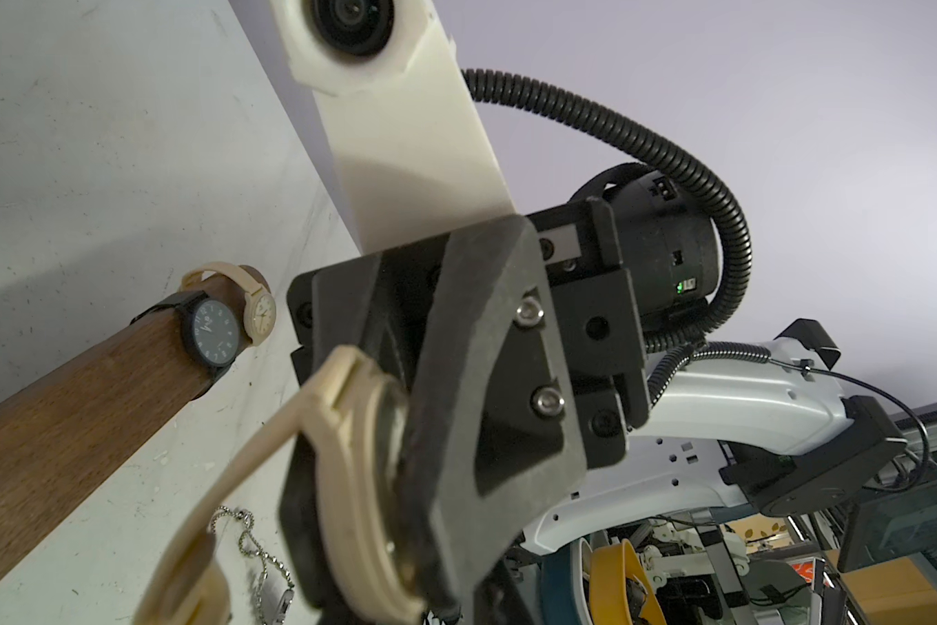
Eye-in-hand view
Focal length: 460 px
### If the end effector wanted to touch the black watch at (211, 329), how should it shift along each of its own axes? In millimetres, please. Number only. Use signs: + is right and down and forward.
(-134, 50, 184)

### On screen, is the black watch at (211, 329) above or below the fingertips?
Above

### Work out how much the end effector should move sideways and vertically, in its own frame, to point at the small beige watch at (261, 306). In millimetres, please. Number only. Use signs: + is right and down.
(-119, 57)

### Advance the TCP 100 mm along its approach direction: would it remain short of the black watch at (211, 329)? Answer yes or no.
Yes

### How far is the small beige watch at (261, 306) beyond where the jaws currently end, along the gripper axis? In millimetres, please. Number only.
228

